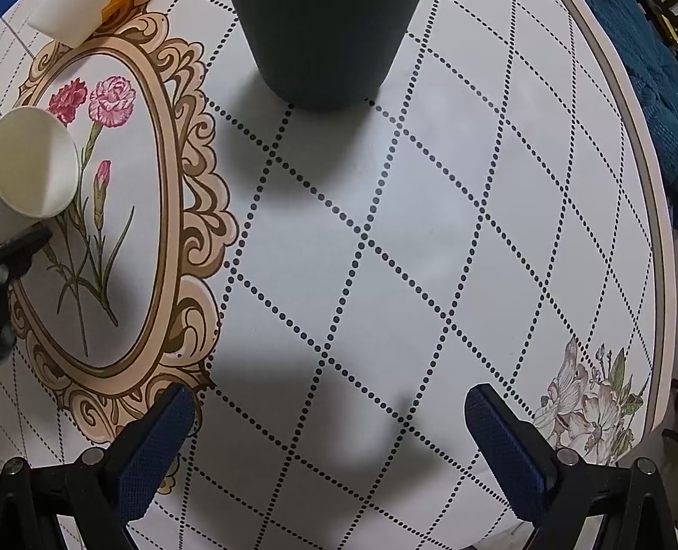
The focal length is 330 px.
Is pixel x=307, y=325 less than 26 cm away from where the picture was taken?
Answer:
yes
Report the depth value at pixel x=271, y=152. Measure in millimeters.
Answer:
159 mm
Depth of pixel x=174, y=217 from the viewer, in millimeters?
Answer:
158 mm
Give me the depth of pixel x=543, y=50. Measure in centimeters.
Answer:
16.2 cm
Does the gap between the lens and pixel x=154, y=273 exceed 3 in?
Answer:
yes
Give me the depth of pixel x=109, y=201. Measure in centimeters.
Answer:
15.4 cm
